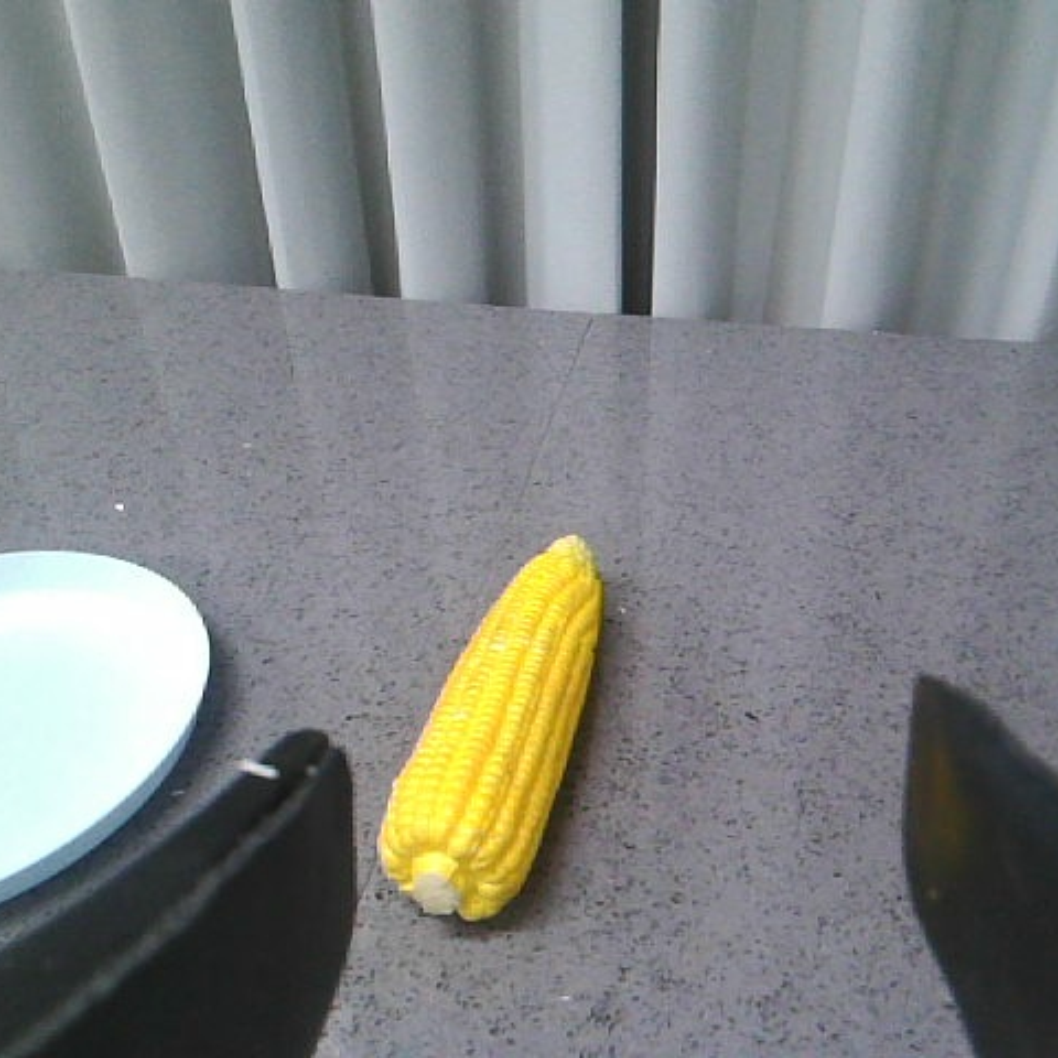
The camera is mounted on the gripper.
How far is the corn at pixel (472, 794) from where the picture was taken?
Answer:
~33.3 cm
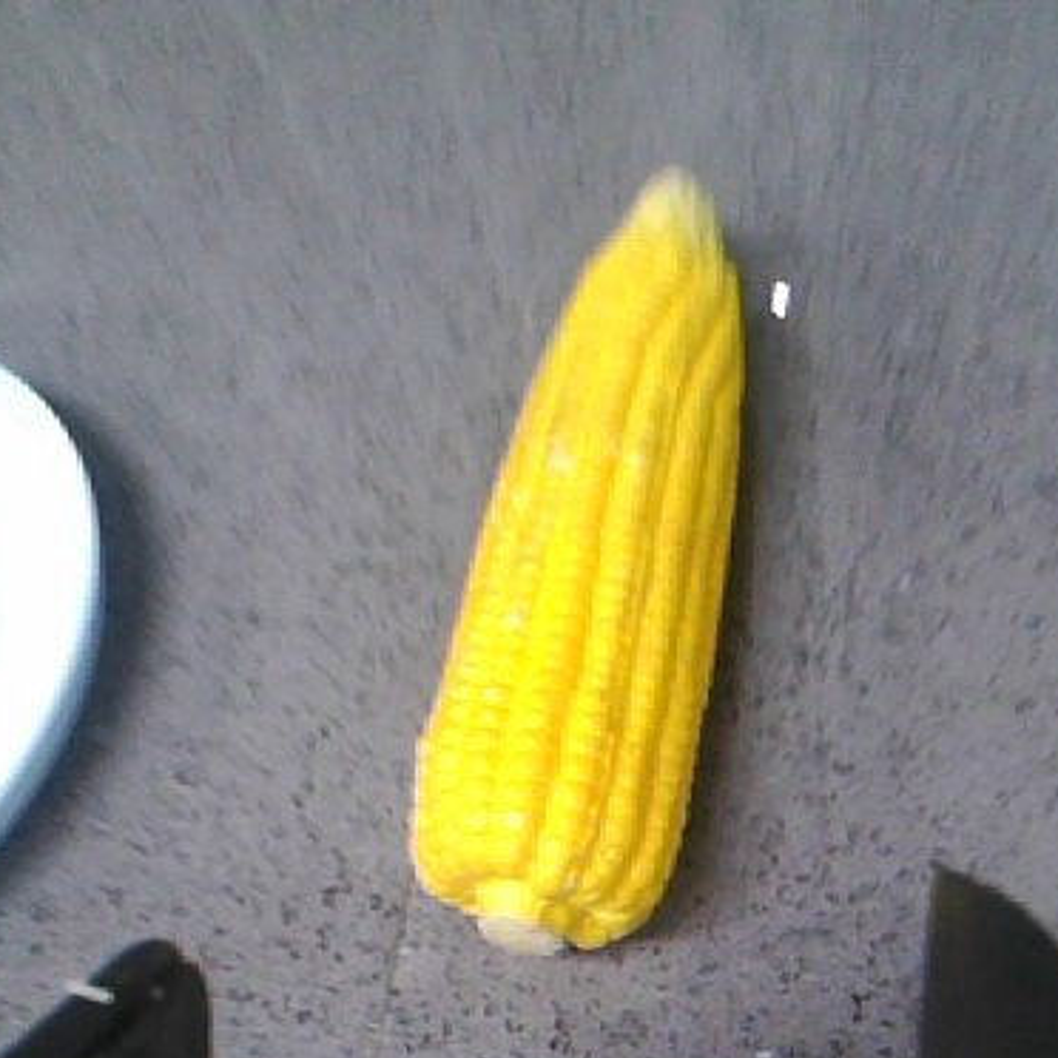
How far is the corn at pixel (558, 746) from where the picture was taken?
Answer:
~23.9 cm
